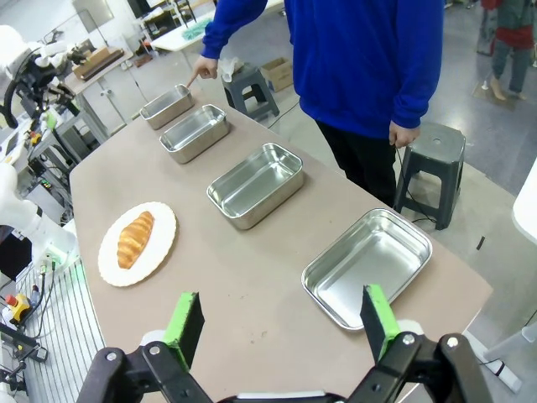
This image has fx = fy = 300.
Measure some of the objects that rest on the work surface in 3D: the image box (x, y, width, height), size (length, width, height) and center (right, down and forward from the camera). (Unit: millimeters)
- rectangular metal tray: [302, 209, 130, 121]; [183, 119, 44]; [154, 102, 444] mm
- rectangular metal tray: [207, 144, 97, 85]; [186, 137, 52]; [-17, -33, 619] mm

